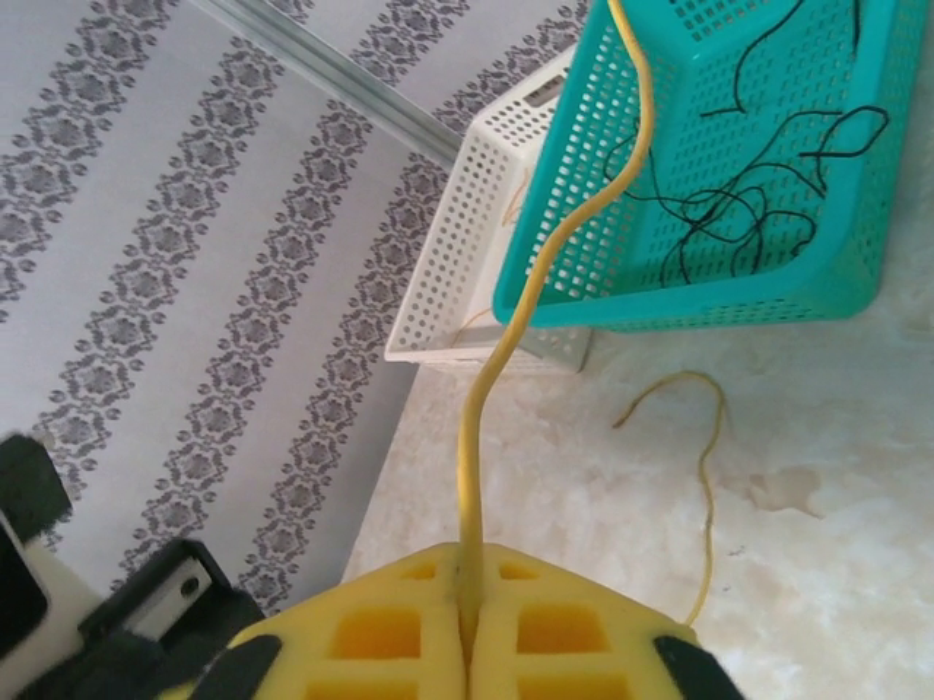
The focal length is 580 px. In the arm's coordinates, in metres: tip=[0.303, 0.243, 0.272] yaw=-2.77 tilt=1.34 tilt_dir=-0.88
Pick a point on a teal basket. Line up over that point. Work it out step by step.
Teal basket: pixel (623, 276)
Going straight down, the gripper lands: right of the image
Gap right in the image ≈ -0.098 m
Gap up in the image ≈ 0.338 m
Image right, in the arm's axes = (cos(yaw), sin(yaw)) = (cos(-2.77), sin(-2.77)) = (-0.932, -0.363)
Image up, in the arm's axes = (-sin(yaw), cos(yaw)) = (0.363, -0.932)
Move = gap right * image right + gap up * image up = -0.098 * (-0.932, -0.363) + 0.338 * (0.363, -0.932) = (0.214, -0.279) m
Goal = tip + move = (0.303, 0.243) + (0.214, -0.279) = (0.517, -0.036) m
Length of the move = sqrt(0.214^2 + (-0.279)^2) = 0.352 m
Lined up already (within 0.02 m)? 0.352 >= 0.02, so no
